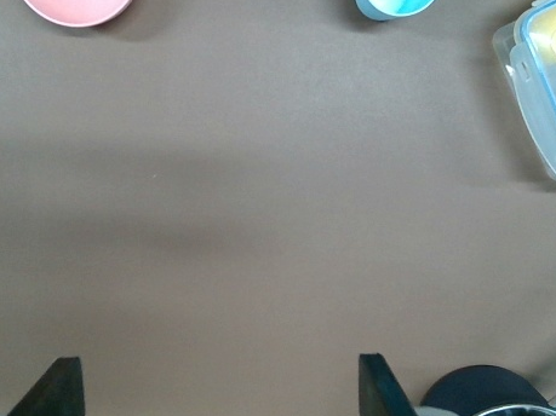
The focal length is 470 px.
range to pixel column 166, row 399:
23.4 in
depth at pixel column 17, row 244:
21.5 in
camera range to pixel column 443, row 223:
21.9 in
